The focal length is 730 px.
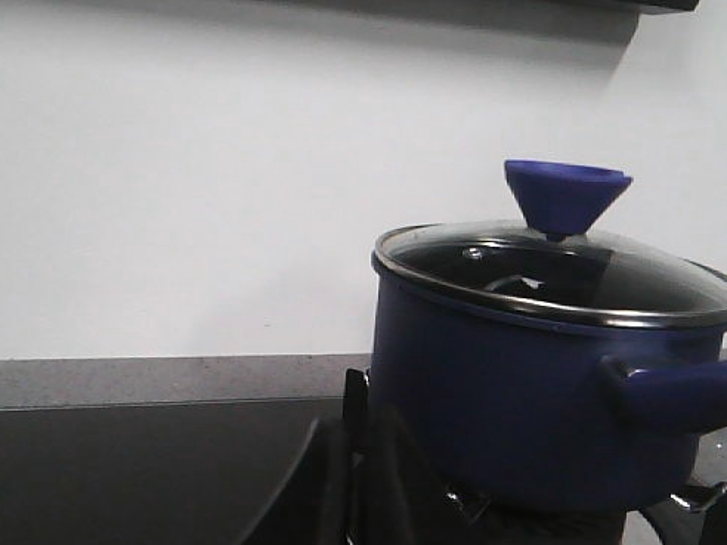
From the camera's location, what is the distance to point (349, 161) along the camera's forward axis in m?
0.578

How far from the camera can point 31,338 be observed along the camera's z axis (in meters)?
0.554

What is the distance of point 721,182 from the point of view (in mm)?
674

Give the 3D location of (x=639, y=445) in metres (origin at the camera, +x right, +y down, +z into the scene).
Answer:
(0.107, 0.067, 0.287)

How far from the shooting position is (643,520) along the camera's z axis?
0.395 meters

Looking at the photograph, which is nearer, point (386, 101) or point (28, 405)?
point (28, 405)

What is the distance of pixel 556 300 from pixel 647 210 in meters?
0.431

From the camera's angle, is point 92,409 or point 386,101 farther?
point 386,101

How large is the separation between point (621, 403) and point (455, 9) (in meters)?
0.398

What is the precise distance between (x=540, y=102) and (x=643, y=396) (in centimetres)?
40.2

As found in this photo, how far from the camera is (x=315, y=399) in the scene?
53.4cm

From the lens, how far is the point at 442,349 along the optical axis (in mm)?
303

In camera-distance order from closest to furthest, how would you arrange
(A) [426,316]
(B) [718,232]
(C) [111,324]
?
(A) [426,316] → (C) [111,324] → (B) [718,232]

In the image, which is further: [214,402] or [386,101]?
[386,101]

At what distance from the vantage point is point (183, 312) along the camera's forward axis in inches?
22.70

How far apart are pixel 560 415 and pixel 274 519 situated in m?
0.221

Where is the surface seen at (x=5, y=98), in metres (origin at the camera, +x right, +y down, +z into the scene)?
(-0.246, -0.120, 0.502)

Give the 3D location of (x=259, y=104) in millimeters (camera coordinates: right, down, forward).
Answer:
(-79, -127, 548)

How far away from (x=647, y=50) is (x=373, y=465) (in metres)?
0.617

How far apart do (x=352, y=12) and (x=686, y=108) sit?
12.26 inches

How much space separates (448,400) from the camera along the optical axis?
0.306 metres

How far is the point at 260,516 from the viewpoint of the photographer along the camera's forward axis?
8.4 centimetres

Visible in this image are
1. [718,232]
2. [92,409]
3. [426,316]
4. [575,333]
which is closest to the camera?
[575,333]
